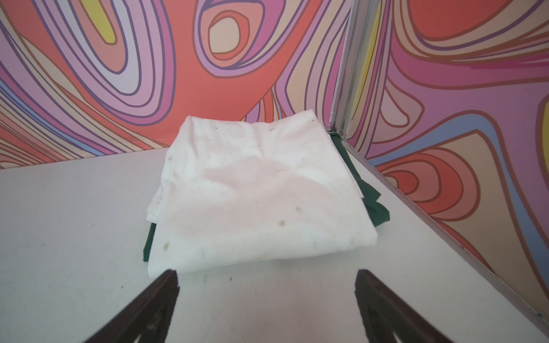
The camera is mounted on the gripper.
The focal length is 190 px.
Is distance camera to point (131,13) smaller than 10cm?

Nope.

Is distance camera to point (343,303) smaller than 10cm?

Nope.

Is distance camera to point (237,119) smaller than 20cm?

Nope.

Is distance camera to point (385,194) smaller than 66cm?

Yep.

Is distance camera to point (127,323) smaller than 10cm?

Yep.

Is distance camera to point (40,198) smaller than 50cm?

Yep.

